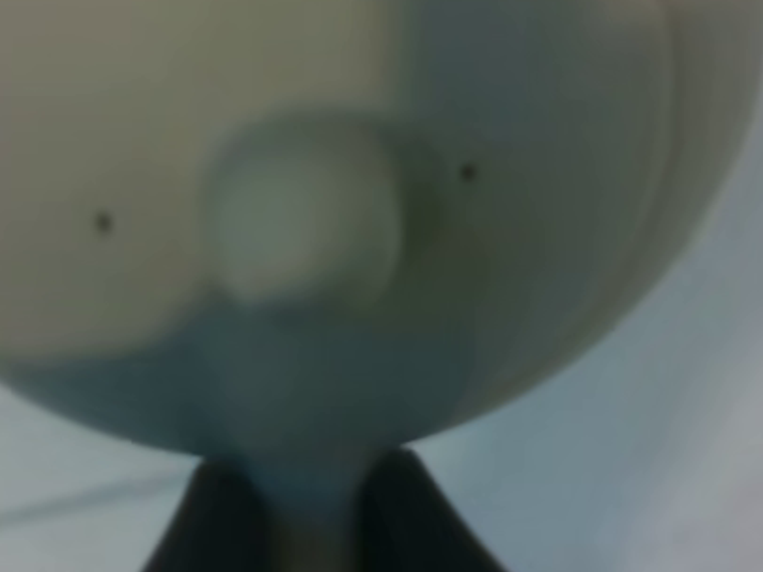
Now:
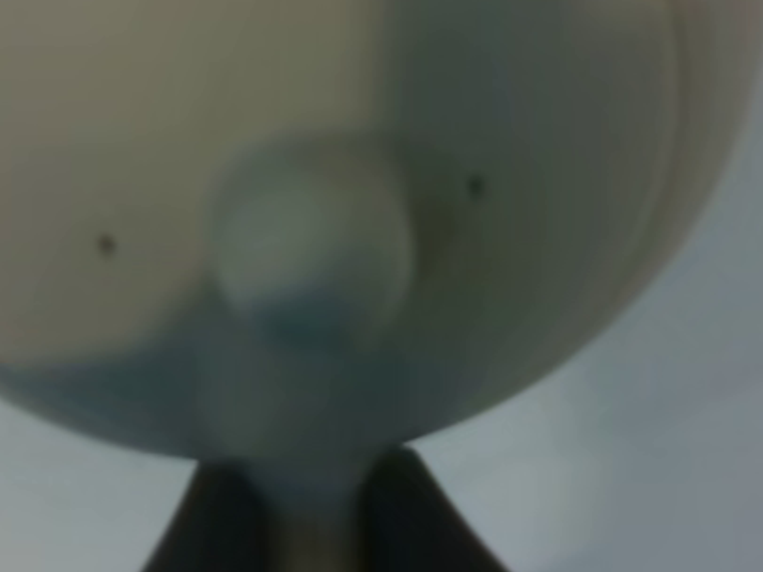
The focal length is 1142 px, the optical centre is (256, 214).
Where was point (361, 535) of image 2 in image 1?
on the gripper
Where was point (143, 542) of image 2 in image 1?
[140, 466]
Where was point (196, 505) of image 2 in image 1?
on the gripper
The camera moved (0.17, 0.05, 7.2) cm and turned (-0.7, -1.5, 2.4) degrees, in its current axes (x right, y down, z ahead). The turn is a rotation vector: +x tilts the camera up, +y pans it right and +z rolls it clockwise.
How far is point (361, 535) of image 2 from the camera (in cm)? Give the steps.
Same point in image 1: it moves with the camera, so can't triangulate
Depth by eye ≈ 10.5 cm
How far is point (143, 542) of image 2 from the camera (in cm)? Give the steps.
Same point in image 1: (140, 466)
Lens distortion: small
With the camera's turn undone = (140, 466) rotated by (0.7, 1.5, -2.4) degrees = (181, 455)
Disparity in y = 455 − 542 = -87 px
Pixels from centre = 455 − 214 = 241 px
Depth = (focal length × move down − pixels from centre × move ahead) / disparity = (1142 × 0.05 − 241 × 7.2) / (-87) = (57.1 − 1735.2) / (-87) = -1678.1 / (-87) = 19.3 cm
